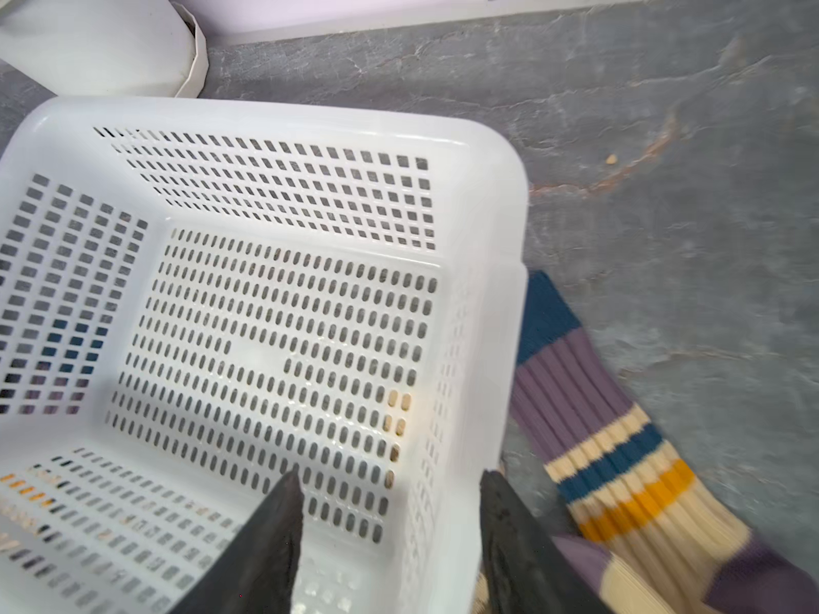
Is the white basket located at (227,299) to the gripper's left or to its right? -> left
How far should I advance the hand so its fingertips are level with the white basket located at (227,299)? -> 19.1 centimeters
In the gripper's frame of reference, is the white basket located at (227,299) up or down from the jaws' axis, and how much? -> down by 4.0 centimeters
